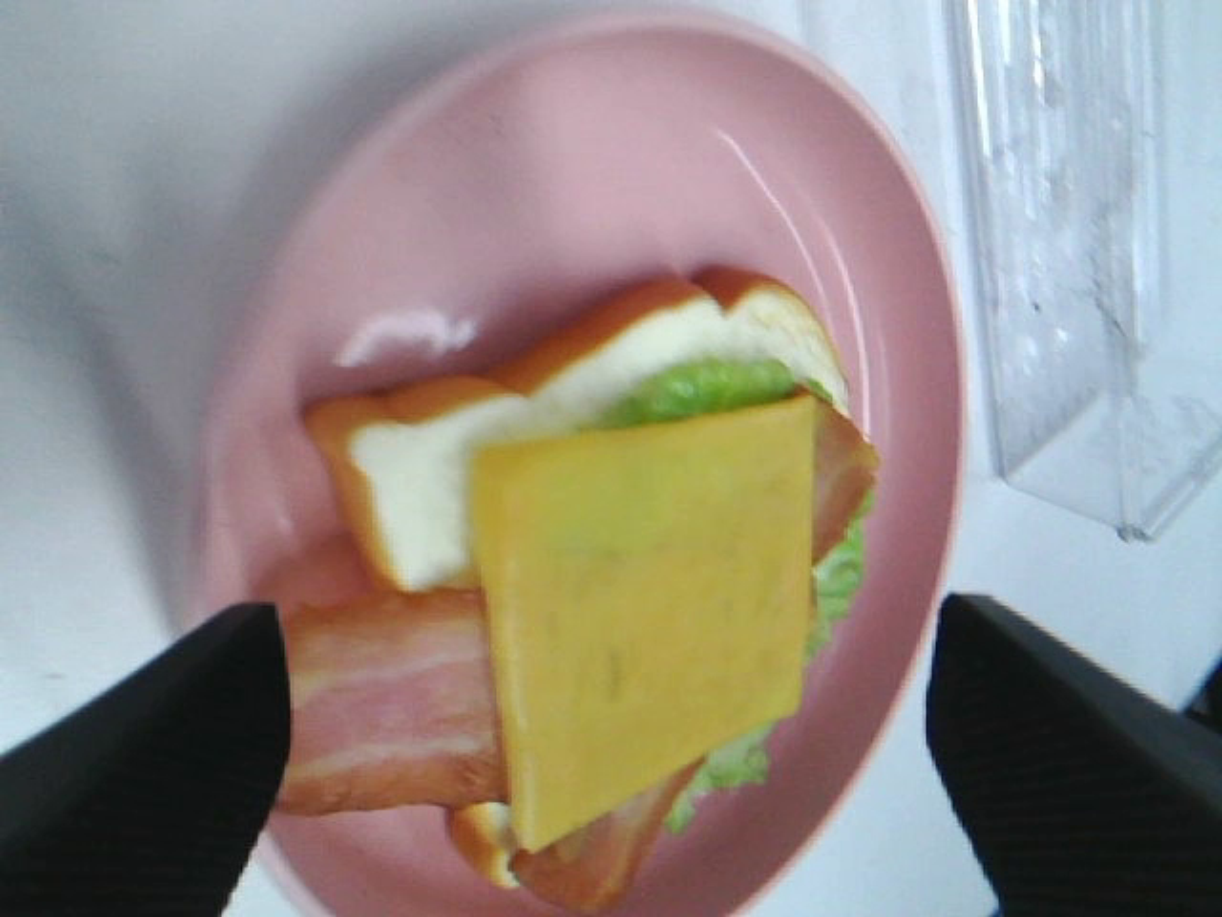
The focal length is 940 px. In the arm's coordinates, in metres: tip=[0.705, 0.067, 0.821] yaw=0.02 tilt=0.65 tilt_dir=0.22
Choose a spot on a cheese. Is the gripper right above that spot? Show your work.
Cheese: at (642, 553)
Spot straight below the gripper: (377, 512)
Offset right in the picture ≈ 0.052 m
Offset up in the picture ≈ -0.016 m
Picture right, in the arm's axes = (cos(yaw), sin(yaw)) = (cos(0.02), sin(0.02)) = (1.000, 0.020)
Picture up, in the arm's axes = (-sin(yaw), cos(yaw)) = (-0.020, 1.000)
Move = offset right × picture right + offset up × picture up = 0.052 × (1.000, 0.020) + (-0.016) × (-0.020, 1.000) = (0.052, -0.015) m
New position = tip + move = (0.705, 0.067) + (0.052, -0.015) = (0.757, 0.052) m
Length of the move = √(0.052² + (-0.015)²) = 0.054 m
Lined up (within 0.02 m)? 0.054 ≥ 0.02, so no
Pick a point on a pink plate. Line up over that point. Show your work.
Pink plate: at (600, 153)
Spot straight below the gripper: (377, 512)
Offset right in the picture ≈ 0.059 m
Offset up in the picture ≈ 0.065 m
Picture right, in the arm's axes = (cos(yaw), sin(yaw)) = (cos(0.02), sin(0.02)) = (1.000, 0.020)
Picture up, in the arm's axes = (-sin(yaw), cos(yaw)) = (-0.020, 1.000)
Move = offset right × picture right + offset up × picture up = 0.059 × (1.000, 0.020) + 0.065 × (-0.020, 1.000) = (0.058, 0.066) m
New position = tip + move = (0.705, 0.067) + (0.058, 0.066) = (0.763, 0.133) m
Length of the move = √(0.058² + 0.066²) = 0.088 m
Lined up already (within 0.02 m)? 0.088 ≥ 0.02, so no
